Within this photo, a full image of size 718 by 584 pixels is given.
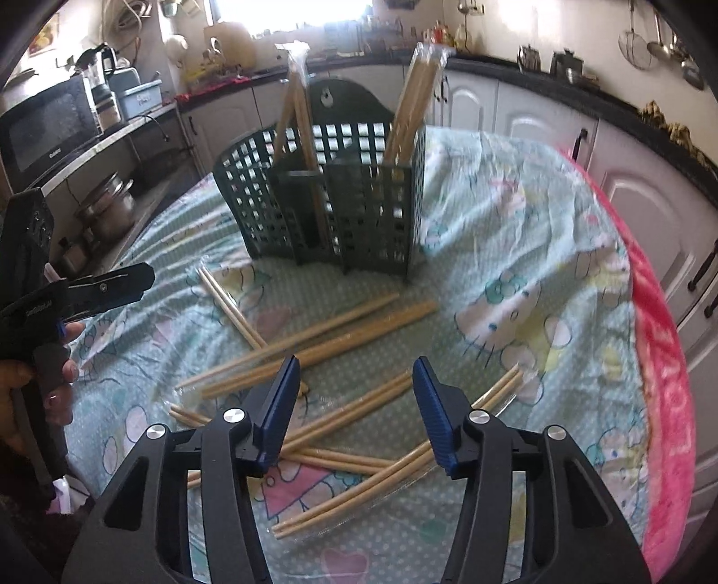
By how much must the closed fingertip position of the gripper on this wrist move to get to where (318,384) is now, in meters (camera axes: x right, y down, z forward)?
(-0.028, 0.025, 0.054)

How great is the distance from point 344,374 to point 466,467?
131mm

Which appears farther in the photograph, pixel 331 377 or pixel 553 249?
pixel 553 249

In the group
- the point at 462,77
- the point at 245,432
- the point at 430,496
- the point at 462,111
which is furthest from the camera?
the point at 462,111

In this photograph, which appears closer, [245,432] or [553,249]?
[245,432]

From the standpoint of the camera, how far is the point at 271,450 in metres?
0.072

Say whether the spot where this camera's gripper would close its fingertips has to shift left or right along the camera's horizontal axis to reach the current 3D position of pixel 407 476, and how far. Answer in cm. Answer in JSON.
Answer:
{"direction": "right", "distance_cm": 2.9}

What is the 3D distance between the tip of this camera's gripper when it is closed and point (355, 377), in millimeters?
58

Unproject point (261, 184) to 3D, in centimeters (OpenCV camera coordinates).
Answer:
(-7.9, -9.2, 20.6)

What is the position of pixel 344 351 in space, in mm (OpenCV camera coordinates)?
(-9, 41, 197)

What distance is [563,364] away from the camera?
0.163 meters

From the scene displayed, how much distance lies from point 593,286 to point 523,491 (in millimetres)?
204

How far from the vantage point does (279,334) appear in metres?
0.213

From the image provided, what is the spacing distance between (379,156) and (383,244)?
84 mm

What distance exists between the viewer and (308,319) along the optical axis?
0.219 metres

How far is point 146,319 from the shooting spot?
0.237m

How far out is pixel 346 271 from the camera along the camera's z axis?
0.253 m

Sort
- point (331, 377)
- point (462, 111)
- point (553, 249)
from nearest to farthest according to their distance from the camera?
point (331, 377)
point (553, 249)
point (462, 111)

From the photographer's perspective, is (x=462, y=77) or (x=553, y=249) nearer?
(x=553, y=249)

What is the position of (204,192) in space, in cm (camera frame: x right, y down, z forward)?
(-27.9, -18.7, 42.7)

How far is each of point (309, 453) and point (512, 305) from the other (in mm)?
184

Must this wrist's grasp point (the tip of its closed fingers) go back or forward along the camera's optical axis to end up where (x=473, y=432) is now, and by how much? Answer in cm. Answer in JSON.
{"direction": "back", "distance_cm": 6.0}

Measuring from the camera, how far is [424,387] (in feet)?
0.328

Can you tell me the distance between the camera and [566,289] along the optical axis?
202 millimetres

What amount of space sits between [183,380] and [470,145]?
55.6 cm

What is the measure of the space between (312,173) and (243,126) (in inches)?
56.66

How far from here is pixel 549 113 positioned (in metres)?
0.453
